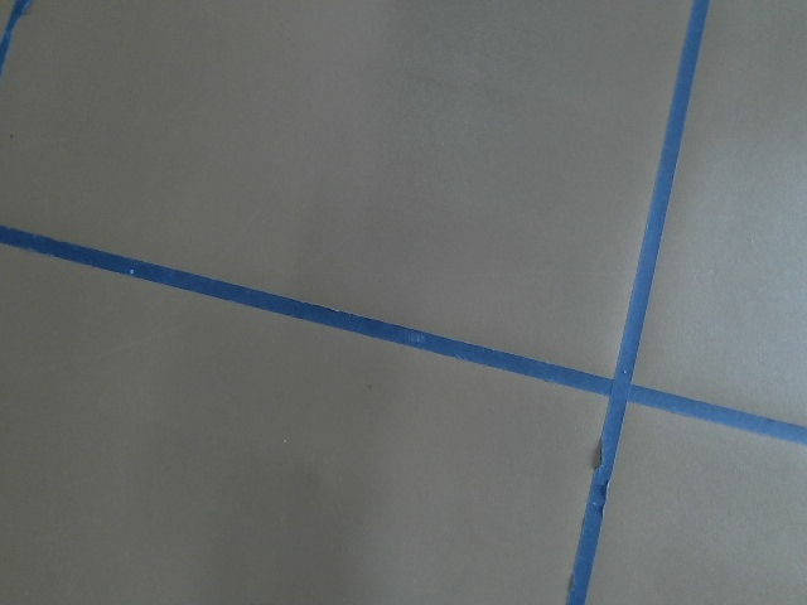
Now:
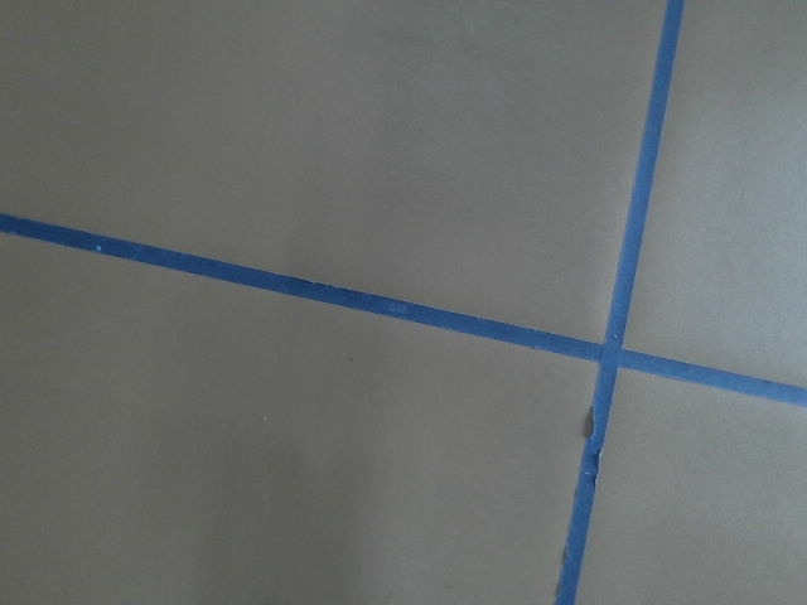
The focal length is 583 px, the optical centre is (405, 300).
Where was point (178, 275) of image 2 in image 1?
[208, 300]
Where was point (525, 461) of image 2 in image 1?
[535, 490]
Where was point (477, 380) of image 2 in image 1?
[491, 409]
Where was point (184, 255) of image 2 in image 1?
[214, 281]
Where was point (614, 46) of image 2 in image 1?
[630, 94]
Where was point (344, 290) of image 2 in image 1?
[366, 319]
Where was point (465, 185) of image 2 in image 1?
[485, 223]
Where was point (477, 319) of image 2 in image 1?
[492, 351]
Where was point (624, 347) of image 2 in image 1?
[633, 382]
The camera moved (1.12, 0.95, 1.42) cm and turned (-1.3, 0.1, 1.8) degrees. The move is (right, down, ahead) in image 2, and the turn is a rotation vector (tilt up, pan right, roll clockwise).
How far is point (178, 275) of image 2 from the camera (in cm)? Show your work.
Same point in image 1: (208, 300)
Lens distortion: small
Without the rotation = (208, 300) rotated by (1.3, -0.1, -1.8) degrees = (207, 293)
Parallax in x = 207 - 178 = 29 px
Pixels from centre = 207 - 405 = -198 px
Depth = (focal length * move right - pixels from centre * move ahead) / parallax = (583 * 1.12 - (-198) * 1.42) / 29 = (652.96 - (-281.16)) / 29 = 934.12 / 29 = 32.2 cm
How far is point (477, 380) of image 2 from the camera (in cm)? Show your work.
Same point in image 1: (491, 409)
Lens distortion: small
Without the rotation = (491, 409) rotated by (1.3, -0.1, -1.8) degrees = (493, 393)
Parallax in x = 493 - 477 = 16 px
Pixels from centre = 493 - 405 = 88 px
Depth = (focal length * move right - pixels from centre * move ahead) / parallax = (583 * 1.12 - 88 * 1.42) / 16 = (652.96 - 124.96) / 16 = 528 / 16 = 33.0 cm
